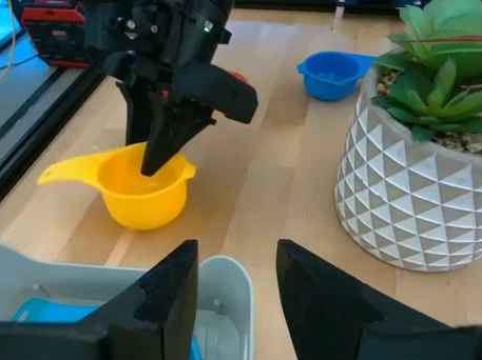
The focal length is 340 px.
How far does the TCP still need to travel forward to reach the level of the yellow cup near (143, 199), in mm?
Roughly 166 mm
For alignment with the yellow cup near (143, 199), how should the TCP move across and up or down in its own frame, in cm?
6.0 cm left, 4.6 cm down
